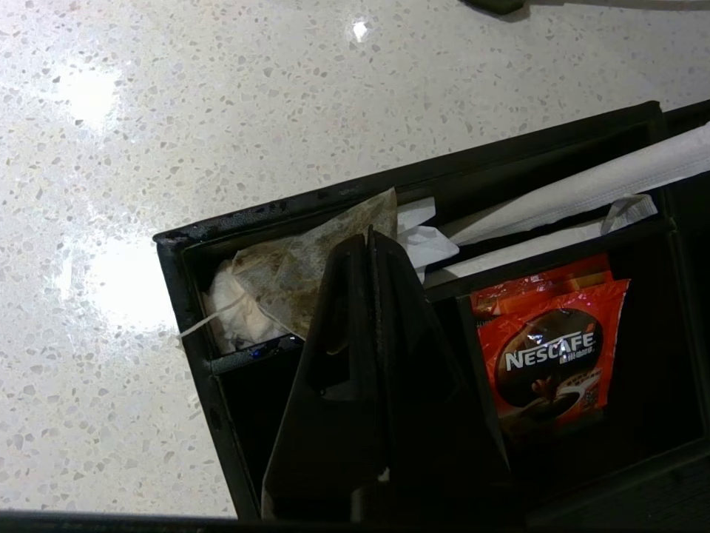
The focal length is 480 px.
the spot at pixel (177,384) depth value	7.9 in
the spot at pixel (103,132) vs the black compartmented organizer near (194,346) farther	the spot at pixel (103,132)
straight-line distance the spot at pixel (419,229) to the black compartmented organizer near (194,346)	3.0 in
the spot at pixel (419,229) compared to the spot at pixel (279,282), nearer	the spot at pixel (279,282)
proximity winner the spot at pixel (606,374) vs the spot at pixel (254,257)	the spot at pixel (254,257)
